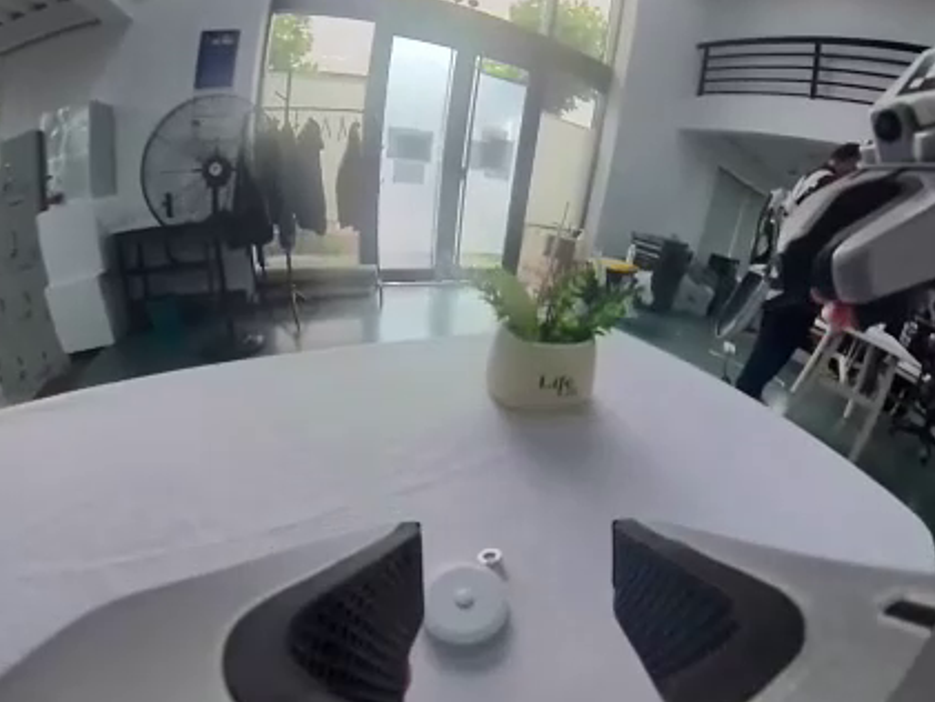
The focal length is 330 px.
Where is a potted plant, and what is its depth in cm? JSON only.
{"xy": [545, 345], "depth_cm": 33.7}
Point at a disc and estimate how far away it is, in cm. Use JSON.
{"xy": [465, 603], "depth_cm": 16.7}
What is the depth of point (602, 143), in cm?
370.0
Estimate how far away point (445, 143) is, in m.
2.934
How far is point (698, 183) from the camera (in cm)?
454.3
